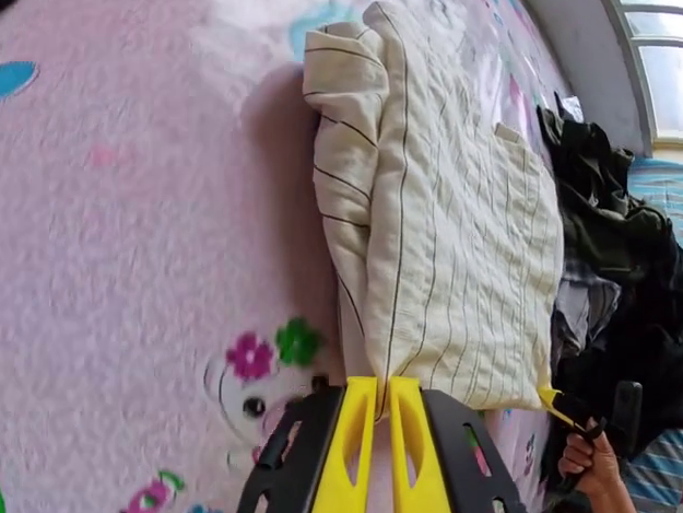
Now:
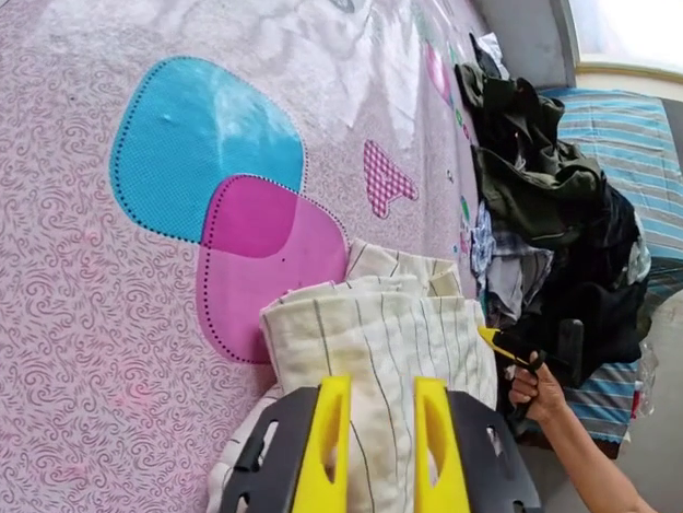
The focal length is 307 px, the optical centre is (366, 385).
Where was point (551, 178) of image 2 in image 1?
[620, 216]
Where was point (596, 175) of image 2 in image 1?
[662, 217]
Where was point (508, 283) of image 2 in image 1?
[575, 309]
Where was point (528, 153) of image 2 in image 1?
[600, 193]
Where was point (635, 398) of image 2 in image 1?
out of view
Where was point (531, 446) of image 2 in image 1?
out of view
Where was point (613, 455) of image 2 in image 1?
out of view
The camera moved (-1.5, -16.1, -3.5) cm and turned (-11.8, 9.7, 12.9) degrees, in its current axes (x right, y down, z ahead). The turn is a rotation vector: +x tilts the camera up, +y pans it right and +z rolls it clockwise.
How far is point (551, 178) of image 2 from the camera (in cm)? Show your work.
Match in image 1: (620, 216)
Lens distortion: too large to triangulate
Estimated depth: about 54.7 cm
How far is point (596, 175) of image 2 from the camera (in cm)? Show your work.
Match in image 1: (662, 217)
Lens distortion: too large to triangulate
Estimated depth: about 51.0 cm
